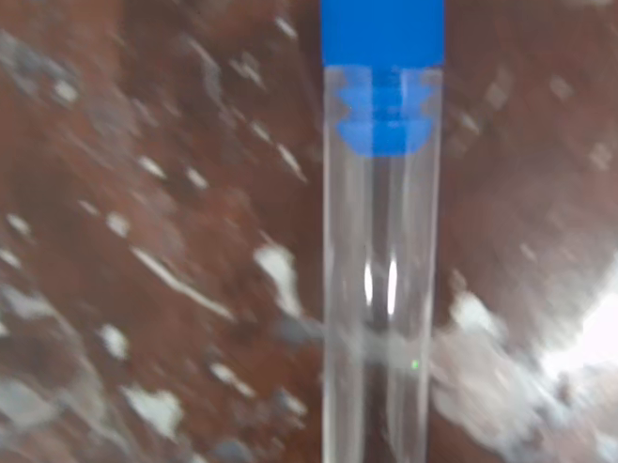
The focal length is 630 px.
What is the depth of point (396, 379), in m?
0.097
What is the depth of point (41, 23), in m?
0.089
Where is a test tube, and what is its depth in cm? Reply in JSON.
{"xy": [382, 7], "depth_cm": 8.6}
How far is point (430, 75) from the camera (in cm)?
8.9
